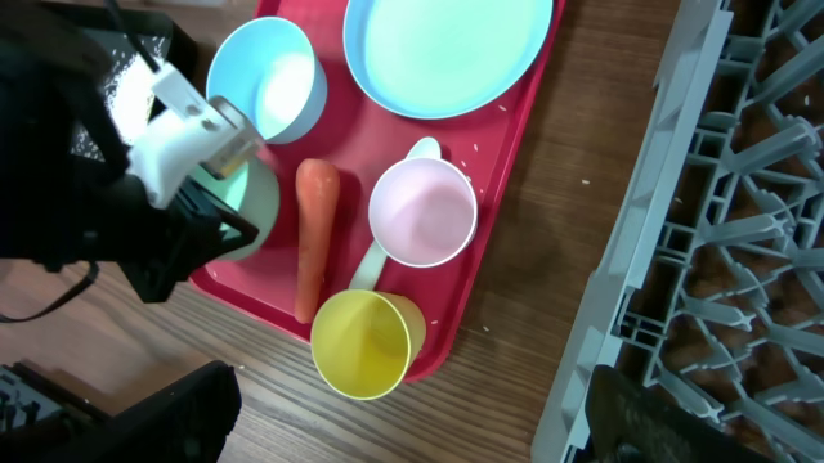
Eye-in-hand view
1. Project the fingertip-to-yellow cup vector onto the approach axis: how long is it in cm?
21.7
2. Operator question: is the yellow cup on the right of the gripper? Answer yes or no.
No.
